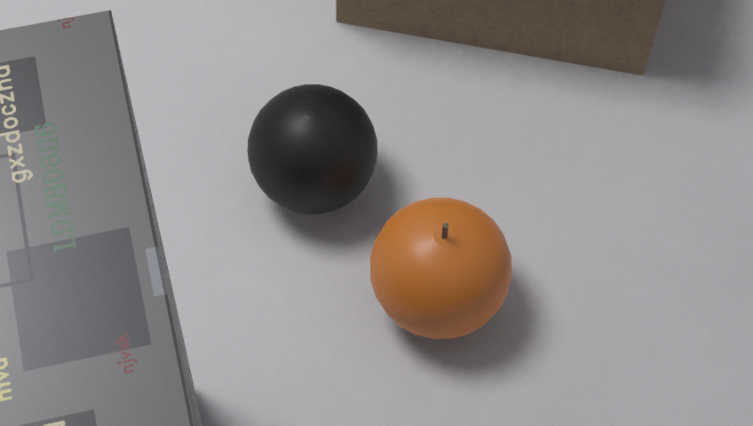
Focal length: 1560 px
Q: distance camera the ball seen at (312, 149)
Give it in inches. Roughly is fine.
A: About 27 inches
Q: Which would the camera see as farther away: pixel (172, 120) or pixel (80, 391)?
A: Pixel (172, 120)
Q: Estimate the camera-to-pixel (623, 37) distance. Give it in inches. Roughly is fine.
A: About 29 inches
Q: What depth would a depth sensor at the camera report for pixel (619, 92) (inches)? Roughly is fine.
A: About 30 inches
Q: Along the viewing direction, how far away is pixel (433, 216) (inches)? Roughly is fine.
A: About 26 inches
